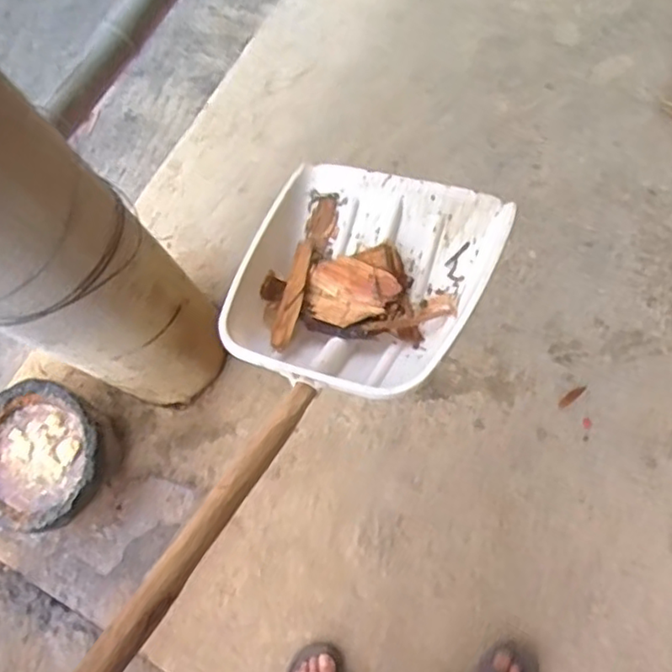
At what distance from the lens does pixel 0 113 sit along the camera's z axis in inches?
25.82

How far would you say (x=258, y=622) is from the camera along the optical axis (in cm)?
118.5

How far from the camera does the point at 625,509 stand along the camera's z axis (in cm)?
115.2

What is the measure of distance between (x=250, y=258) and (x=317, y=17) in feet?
2.765

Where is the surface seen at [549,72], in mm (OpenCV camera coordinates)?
(463, -571, 1417)

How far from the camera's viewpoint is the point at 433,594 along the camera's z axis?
3.821ft

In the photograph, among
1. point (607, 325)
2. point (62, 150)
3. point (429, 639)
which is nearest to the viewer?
point (62, 150)

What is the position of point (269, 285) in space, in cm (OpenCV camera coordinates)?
(-10.2, -7.8, 100.2)

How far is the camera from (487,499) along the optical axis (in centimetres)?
119.6

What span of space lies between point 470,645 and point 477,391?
450 millimetres

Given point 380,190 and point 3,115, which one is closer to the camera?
point 3,115

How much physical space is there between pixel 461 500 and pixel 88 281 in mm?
755

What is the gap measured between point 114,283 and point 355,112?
80.2 centimetres

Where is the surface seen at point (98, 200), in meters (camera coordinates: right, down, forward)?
(-0.304, -0.173, 0.836)

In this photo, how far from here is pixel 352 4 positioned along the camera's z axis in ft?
5.028

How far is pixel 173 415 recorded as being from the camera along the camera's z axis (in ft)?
4.381

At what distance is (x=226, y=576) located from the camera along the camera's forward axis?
1.221 m

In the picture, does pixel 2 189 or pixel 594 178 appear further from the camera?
pixel 594 178

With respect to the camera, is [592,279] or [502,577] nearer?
[502,577]

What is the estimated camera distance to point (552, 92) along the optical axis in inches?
55.30

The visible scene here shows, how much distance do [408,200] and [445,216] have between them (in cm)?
6.4

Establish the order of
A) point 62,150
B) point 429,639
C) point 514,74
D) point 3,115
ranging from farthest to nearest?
point 514,74 > point 429,639 > point 62,150 > point 3,115

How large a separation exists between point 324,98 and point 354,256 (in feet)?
2.187
